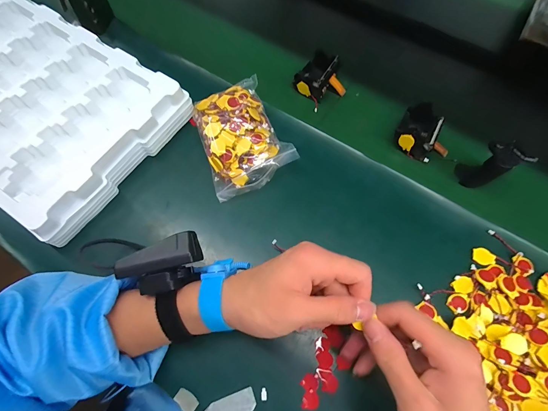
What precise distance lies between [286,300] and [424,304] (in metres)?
0.190

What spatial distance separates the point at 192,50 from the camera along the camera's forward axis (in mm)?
1650

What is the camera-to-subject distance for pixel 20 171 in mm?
335

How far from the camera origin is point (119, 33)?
44.8 cm

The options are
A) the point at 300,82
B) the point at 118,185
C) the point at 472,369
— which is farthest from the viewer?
the point at 300,82

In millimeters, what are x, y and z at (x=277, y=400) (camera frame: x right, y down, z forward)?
(3, 194, 278)

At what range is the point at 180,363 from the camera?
28.9 cm

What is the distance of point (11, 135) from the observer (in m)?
0.353

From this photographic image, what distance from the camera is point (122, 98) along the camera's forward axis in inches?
15.49

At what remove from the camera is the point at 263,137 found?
1.182 ft

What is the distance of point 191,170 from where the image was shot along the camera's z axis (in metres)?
0.365

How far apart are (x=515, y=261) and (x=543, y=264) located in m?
0.029

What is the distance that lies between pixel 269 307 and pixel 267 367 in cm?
12.6

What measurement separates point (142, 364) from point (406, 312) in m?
0.240

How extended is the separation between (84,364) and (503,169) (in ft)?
1.570

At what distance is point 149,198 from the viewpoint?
360 millimetres

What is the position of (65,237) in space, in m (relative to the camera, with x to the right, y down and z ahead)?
(-0.247, 0.038, 0.331)

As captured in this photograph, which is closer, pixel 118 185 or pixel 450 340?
pixel 450 340

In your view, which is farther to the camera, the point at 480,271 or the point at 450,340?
the point at 480,271

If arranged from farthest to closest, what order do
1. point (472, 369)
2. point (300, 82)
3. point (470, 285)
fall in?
point (300, 82) > point (470, 285) > point (472, 369)

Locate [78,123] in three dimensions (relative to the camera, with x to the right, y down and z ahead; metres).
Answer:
(-0.255, -0.108, 0.364)

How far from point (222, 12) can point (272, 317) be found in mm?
1609
